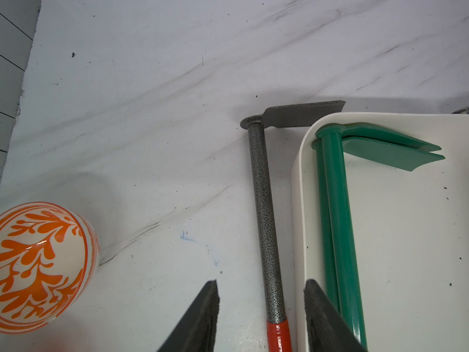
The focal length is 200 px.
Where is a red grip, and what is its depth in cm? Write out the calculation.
Position in the image: (278, 330)
Opposite edges: (267, 337), (290, 335)
Size in the image = sqrt((290 - 267)^2 + (337 - 335)^2) = 23 px
True size: about 2.6 cm
Depth = focal length * true size / size in the image = 200 * 2.6 / 23 = 22.6 cm
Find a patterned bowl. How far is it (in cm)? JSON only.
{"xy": [36, 252], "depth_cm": 22.6}
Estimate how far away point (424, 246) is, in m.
0.260
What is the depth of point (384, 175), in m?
0.275
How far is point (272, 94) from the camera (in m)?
0.295
